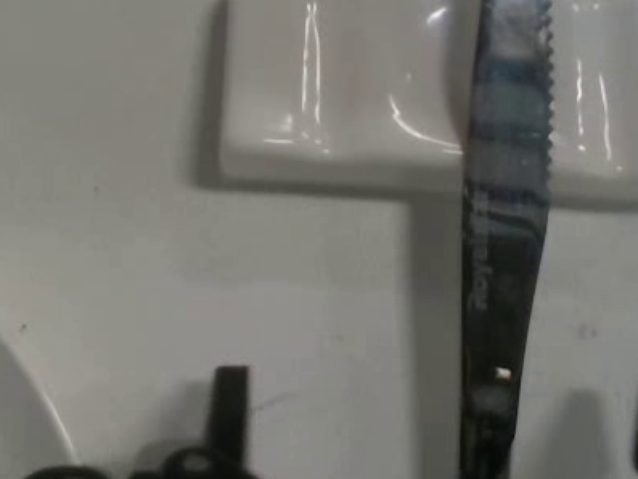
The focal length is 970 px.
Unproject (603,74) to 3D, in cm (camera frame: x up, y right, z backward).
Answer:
(3.5, 6.0, -21.2)

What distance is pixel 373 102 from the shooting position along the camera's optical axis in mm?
204

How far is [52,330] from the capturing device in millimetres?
209

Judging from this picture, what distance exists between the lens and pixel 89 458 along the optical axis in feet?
0.68

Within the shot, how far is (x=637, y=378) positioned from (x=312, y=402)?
0.07 metres

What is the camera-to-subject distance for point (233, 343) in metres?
0.21

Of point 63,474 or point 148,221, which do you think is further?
point 148,221

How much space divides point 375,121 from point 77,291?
0.243 ft

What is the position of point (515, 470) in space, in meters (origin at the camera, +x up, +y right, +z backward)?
(-0.051, 0.043, -0.218)

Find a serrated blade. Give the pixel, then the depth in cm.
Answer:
(505, 163), 20.6 cm

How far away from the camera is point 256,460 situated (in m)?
0.21

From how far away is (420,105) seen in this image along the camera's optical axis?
20.5cm

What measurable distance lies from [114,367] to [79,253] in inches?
1.04

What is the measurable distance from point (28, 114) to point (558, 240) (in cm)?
12.3

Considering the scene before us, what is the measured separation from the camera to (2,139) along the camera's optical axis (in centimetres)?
21.2

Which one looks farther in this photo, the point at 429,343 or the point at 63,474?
the point at 429,343

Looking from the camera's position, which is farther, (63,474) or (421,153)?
(421,153)

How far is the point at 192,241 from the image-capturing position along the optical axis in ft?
0.70
